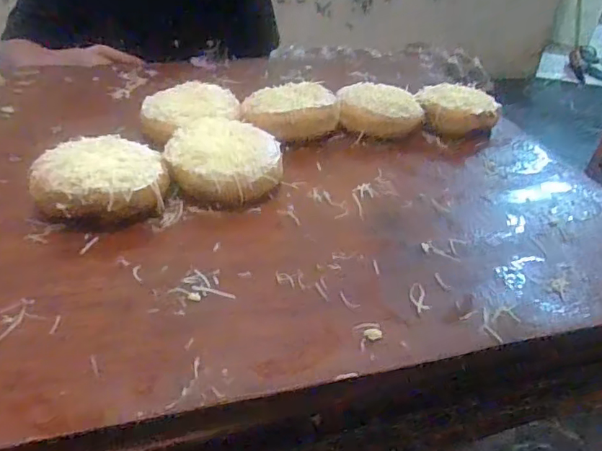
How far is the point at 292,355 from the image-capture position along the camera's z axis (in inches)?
12.29

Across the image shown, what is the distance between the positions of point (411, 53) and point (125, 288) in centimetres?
201.5

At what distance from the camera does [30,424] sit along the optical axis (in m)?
0.27

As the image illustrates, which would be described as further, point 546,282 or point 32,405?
point 546,282

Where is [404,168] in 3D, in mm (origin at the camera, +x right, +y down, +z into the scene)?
(103, -57, 522)

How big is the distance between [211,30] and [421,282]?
0.92 metres

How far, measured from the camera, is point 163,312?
33.5 cm

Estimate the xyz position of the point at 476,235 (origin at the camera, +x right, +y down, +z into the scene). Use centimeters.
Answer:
(14.2, 0.8, 42.5)

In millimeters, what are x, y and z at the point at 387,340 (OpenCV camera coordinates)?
(53, 71, 325)

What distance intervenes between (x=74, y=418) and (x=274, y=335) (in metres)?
0.12

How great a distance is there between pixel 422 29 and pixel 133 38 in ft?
5.41

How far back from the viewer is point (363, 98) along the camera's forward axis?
567mm

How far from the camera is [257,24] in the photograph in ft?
3.78

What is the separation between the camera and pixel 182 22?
1.10m

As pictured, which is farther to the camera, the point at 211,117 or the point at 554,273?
the point at 211,117

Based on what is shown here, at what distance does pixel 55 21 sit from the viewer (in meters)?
1.06

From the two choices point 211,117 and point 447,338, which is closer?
point 447,338

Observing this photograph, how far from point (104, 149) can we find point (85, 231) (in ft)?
0.23

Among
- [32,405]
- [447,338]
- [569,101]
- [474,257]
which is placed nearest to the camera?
[32,405]

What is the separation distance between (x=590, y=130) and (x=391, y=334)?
1810 millimetres

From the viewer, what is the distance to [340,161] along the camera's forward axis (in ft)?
1.71

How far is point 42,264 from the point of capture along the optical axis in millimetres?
367

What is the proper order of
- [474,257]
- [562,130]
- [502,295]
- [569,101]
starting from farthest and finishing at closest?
[569,101]
[562,130]
[474,257]
[502,295]
